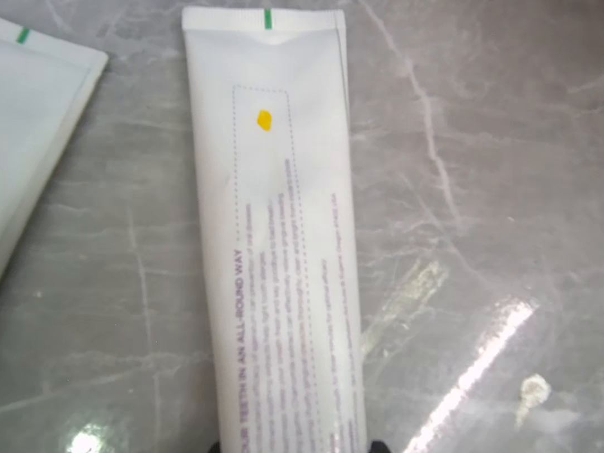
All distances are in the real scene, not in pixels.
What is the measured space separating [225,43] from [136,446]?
0.11 m

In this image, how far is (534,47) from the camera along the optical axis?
0.13 meters

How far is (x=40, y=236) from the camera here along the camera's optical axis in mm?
103

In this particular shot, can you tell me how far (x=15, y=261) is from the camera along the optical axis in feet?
0.33

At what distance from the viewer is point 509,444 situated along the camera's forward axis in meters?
0.10

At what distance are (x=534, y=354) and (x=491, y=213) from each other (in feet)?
0.13

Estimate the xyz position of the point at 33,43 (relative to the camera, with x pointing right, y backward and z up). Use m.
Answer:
(-0.080, -0.115, 0.051)

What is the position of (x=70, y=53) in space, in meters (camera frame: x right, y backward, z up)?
(-0.069, -0.115, 0.048)

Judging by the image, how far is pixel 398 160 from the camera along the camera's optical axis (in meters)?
0.12

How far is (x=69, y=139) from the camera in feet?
0.36

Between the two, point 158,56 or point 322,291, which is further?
point 158,56

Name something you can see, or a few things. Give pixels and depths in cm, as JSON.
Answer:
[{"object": "white toothpaste tube", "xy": [276, 211], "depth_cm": 9.8}]

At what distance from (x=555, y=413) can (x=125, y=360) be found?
120mm

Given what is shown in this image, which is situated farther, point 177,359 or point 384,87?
point 384,87

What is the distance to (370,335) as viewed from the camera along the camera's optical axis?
10.4 cm

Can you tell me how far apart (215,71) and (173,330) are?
0.226ft

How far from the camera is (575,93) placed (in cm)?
12.5

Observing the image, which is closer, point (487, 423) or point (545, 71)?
point (487, 423)
